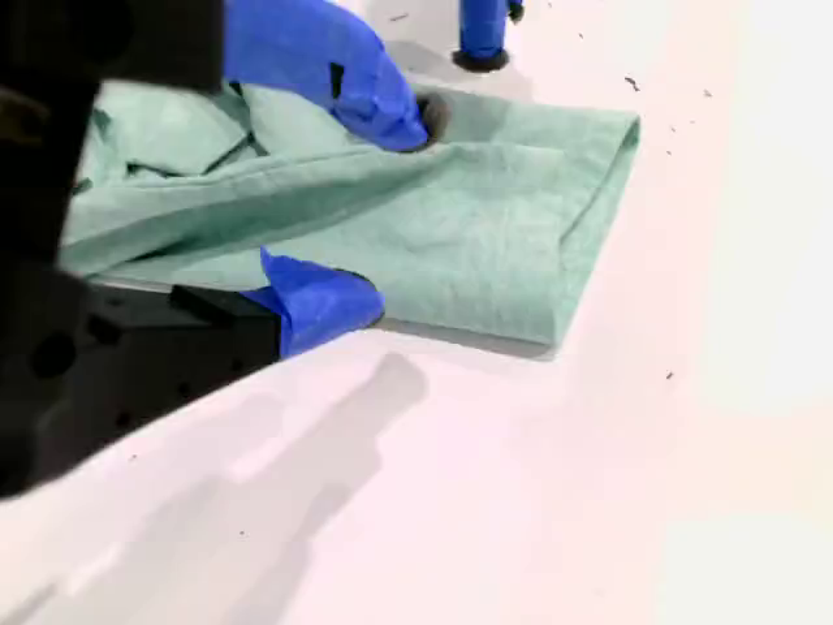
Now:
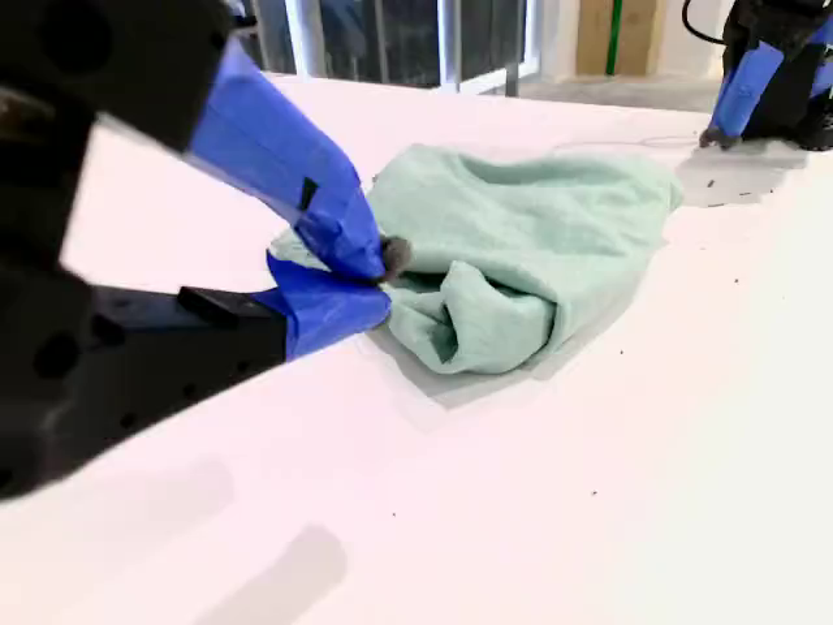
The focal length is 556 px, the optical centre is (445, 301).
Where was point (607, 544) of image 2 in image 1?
[198, 516]
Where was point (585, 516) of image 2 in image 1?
[187, 492]
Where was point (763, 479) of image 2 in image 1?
[358, 419]
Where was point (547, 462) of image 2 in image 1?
[167, 441]
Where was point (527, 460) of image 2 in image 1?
[147, 443]
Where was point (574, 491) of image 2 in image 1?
[185, 467]
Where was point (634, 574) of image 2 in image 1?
[213, 540]
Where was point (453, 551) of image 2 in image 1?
[46, 557]
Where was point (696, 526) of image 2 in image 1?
[285, 479]
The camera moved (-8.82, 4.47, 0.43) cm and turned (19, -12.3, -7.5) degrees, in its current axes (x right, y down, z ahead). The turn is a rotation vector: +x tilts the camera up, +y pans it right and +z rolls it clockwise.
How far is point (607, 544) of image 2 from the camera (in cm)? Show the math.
In image 1: (198, 516)
Lens distortion: too large to triangulate
Depth ≈ 14.1 cm
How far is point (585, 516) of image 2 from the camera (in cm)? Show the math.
In image 1: (187, 492)
Lens distortion: too large to triangulate
Depth ≈ 14.8 cm
